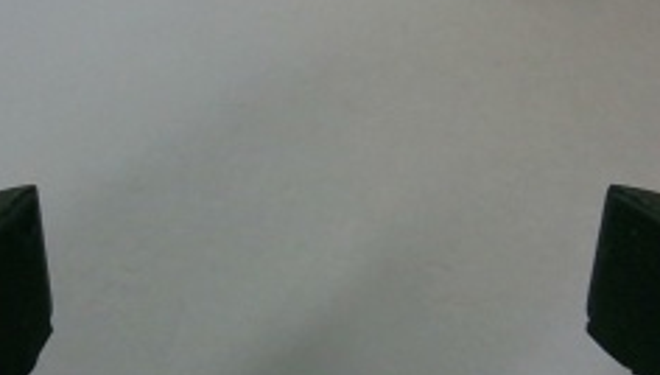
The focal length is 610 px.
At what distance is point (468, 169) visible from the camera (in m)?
0.181

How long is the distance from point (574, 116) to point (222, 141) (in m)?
0.108

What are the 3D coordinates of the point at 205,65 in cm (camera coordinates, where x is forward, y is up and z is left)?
(19.8, 4.1, 4.2)

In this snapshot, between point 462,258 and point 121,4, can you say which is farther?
point 121,4

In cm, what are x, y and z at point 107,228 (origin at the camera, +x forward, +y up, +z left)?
(16.6, -1.1, 6.3)

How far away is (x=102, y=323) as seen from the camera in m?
0.152

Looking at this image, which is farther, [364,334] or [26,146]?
[26,146]

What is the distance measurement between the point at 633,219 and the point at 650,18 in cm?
15.8

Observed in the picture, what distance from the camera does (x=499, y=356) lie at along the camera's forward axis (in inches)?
6.05

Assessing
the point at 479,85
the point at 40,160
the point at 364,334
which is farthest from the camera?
the point at 479,85

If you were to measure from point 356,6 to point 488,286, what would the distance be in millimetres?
108

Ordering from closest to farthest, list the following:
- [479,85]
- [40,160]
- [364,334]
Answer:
[364,334] → [40,160] → [479,85]

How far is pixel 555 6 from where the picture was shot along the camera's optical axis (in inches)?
8.59

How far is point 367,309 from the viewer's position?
158 millimetres

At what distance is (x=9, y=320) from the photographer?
0.077 m

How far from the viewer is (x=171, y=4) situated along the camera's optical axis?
212mm

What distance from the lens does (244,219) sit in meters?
0.169

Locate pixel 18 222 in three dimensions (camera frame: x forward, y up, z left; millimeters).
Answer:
(79, -5, 43)

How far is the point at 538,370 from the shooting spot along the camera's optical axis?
0.501 ft

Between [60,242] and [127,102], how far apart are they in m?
0.051

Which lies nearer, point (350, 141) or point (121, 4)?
point (350, 141)

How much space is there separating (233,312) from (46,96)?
97 millimetres

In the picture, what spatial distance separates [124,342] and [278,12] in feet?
0.405
